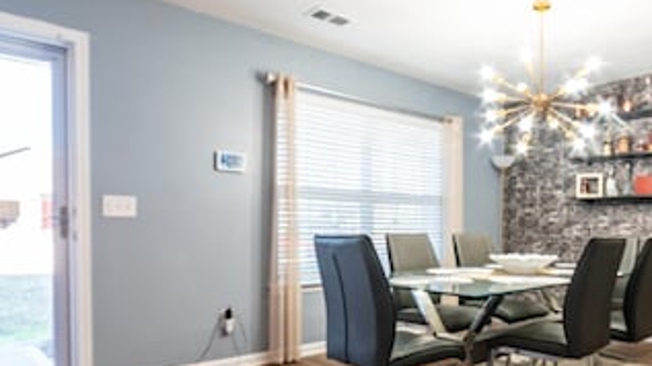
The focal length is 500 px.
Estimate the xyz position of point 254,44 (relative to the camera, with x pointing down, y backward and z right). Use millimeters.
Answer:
(-1038, -4231, -466)

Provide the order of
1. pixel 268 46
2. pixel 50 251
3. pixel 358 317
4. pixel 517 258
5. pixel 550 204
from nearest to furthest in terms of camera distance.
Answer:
pixel 358 317
pixel 517 258
pixel 50 251
pixel 268 46
pixel 550 204

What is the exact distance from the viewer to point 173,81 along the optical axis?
154 inches

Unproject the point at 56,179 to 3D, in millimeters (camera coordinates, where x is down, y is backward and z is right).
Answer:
(16, -3619, -1550)

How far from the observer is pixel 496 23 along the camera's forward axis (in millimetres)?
3590

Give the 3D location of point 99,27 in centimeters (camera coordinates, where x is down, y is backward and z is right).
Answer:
(-93, -371, -131)

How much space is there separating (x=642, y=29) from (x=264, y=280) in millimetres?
3469

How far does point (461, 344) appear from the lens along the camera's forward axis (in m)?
2.34

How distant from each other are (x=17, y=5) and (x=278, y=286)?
2287 millimetres

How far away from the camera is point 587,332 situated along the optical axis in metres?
2.15

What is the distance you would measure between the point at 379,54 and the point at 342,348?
2.92m

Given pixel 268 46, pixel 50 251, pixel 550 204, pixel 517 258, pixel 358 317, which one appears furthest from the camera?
pixel 550 204

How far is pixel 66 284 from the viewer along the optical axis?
11.7 ft

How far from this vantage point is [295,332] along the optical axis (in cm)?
401

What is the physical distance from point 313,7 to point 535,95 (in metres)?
1.66

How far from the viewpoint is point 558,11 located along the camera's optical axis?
3.25 m

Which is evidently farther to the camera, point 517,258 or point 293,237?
point 293,237

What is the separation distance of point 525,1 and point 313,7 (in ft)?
4.76

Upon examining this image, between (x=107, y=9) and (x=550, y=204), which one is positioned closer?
(x=107, y=9)

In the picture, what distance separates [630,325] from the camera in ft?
7.83

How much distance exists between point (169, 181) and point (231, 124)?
2.03ft

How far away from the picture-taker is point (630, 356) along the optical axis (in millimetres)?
3467

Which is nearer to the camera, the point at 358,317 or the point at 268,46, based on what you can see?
the point at 358,317
